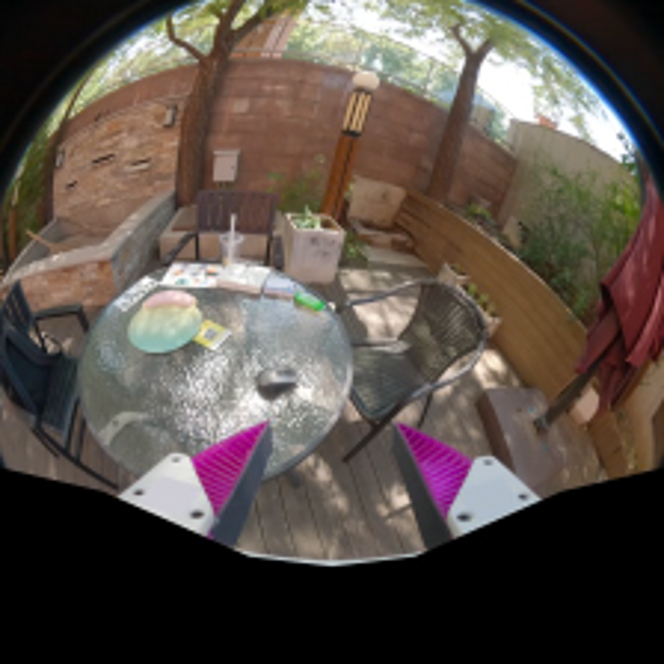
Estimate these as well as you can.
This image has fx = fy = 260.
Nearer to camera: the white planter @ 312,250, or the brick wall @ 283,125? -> The white planter
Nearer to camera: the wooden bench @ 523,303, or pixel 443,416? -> Pixel 443,416
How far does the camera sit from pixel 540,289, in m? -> 1.707 m
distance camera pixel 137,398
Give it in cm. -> 43.4 cm
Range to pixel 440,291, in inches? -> 44.2 in
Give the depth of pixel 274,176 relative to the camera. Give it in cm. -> 302.6 cm
